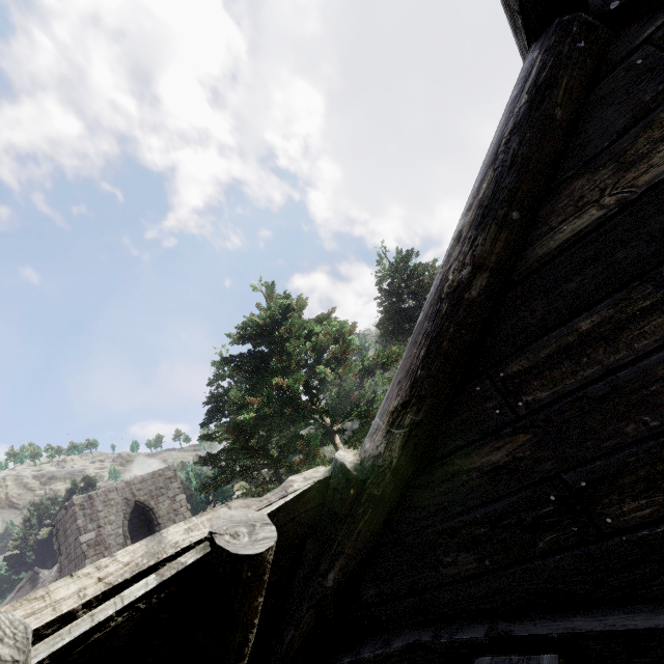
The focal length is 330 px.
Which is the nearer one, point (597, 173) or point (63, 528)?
point (597, 173)

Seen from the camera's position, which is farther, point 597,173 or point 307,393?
point 307,393

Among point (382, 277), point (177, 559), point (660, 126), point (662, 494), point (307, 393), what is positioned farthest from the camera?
point (382, 277)

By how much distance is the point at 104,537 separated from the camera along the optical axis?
1869 centimetres

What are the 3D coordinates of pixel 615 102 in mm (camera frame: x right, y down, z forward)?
(1384, -1121, 1619)

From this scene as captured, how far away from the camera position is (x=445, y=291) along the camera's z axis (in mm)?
1879

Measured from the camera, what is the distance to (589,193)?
65.1 inches

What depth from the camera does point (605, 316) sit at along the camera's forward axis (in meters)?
1.58

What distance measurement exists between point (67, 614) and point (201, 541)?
18.4 inches

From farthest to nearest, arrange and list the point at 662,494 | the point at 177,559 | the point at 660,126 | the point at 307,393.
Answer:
the point at 307,393 > the point at 660,126 > the point at 662,494 > the point at 177,559

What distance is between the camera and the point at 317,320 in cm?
1018

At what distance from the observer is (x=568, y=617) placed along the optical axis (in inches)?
59.9

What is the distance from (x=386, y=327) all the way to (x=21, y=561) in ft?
188

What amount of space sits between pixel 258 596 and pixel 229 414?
14759mm

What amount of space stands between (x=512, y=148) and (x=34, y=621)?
2.67 meters

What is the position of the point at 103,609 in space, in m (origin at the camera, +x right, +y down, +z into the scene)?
(-0.75, 0.91, 1.08)

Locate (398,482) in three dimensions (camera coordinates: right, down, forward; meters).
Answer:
(0.41, 0.92, 2.03)

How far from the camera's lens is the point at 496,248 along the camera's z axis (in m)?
1.78

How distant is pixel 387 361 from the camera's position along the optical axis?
859 cm

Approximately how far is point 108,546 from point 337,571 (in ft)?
76.1

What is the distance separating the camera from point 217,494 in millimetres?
54562

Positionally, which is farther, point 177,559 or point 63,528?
point 63,528

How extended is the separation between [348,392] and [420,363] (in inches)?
271
